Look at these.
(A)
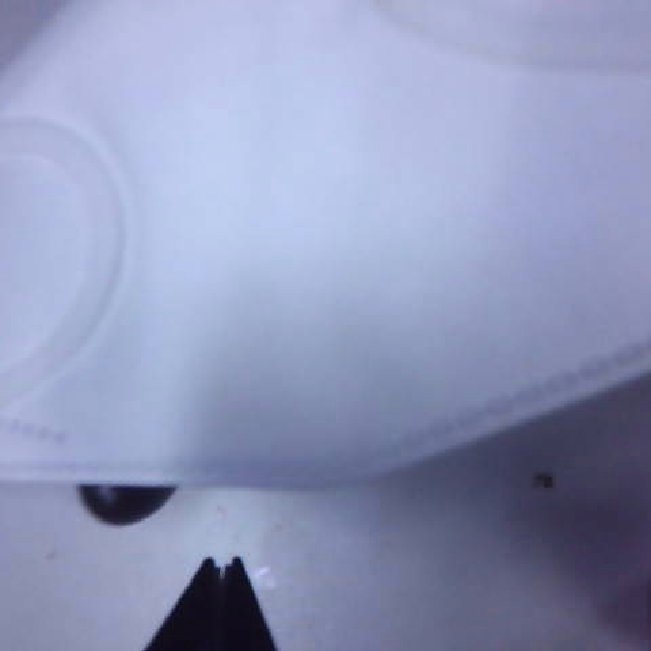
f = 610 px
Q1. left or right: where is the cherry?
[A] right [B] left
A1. B

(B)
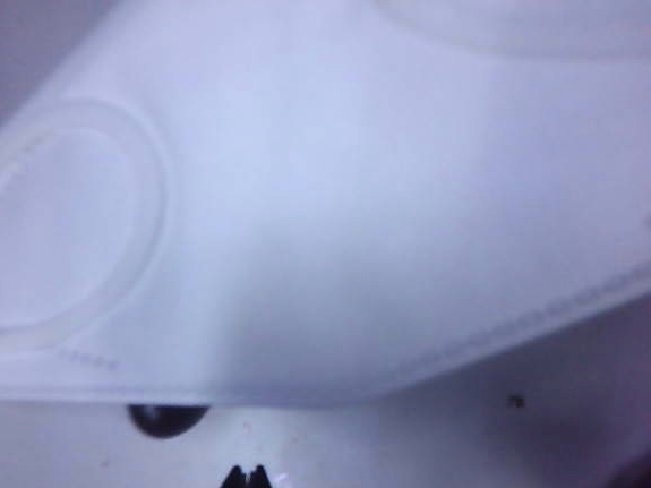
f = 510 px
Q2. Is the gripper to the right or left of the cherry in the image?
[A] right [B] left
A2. A

